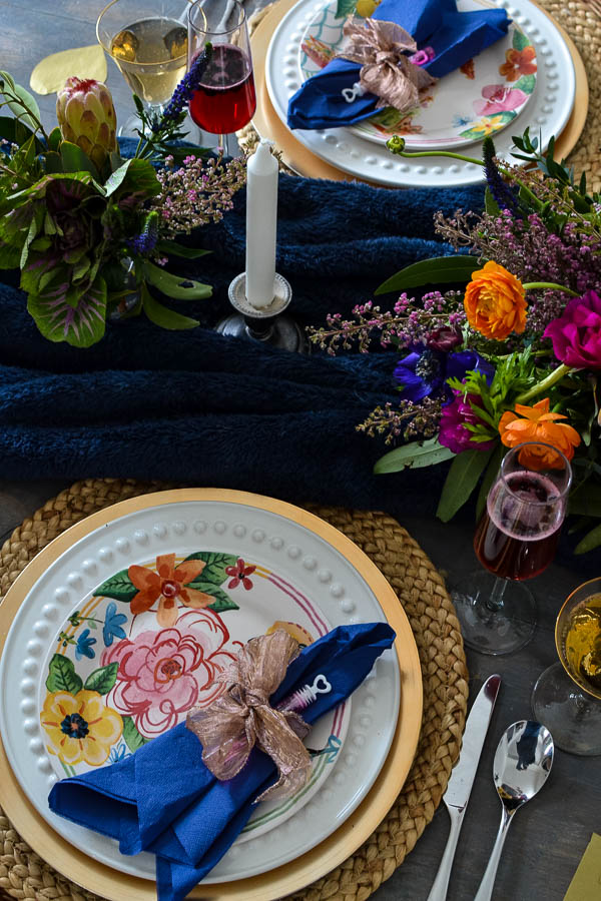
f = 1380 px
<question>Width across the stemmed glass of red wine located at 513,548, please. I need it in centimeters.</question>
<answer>6.1 centimeters</answer>
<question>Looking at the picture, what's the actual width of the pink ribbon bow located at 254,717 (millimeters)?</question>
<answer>89 millimeters</answer>
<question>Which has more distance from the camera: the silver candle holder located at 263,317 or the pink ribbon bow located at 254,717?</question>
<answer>the silver candle holder</answer>
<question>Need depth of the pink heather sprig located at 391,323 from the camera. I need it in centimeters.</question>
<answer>116.7 centimeters</answer>
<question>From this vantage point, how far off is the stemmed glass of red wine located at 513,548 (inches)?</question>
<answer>41.6 inches</answer>
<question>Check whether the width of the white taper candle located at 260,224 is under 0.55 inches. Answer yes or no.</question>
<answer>no</answer>
